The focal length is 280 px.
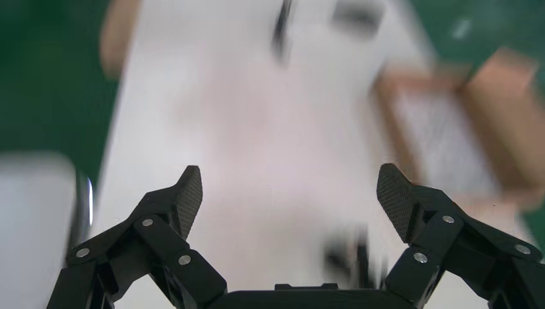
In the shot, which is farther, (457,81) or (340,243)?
(457,81)

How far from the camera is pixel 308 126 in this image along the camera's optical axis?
0.412m

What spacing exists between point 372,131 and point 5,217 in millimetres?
454

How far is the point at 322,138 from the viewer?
40.7 centimetres

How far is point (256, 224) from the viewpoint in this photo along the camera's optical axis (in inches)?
12.66

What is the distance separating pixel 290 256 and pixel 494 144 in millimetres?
391

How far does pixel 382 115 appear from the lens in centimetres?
44.9

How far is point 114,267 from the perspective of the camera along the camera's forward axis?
9.0 centimetres

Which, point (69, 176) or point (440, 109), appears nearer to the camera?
point (69, 176)

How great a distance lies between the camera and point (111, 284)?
0.091m

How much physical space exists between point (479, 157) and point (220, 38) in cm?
47.3

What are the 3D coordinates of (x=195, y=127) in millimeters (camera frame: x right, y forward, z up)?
(-104, 366, 40)

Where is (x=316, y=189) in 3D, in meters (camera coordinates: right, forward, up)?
(0.054, 0.363, -0.041)

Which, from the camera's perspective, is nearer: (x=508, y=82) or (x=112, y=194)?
(x=112, y=194)

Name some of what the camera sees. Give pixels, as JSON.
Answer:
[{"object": "blurred cable", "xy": [363, 262]}]

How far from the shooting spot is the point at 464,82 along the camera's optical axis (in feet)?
1.641

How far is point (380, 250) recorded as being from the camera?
0.341 m

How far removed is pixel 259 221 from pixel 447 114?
39.4 cm
